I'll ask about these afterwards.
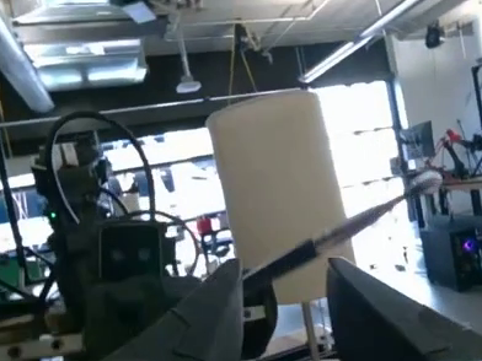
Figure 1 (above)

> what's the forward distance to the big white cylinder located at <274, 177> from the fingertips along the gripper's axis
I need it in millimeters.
Approx. 357 mm.
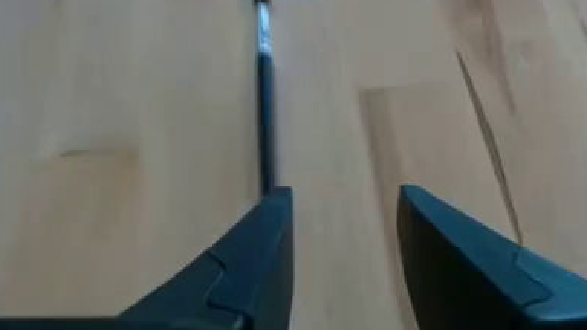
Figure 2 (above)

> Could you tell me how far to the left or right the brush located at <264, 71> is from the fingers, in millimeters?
Roughly 28 mm left for the brush located at <264, 71>.
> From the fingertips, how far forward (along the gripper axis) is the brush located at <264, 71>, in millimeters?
Estimated 105 mm.
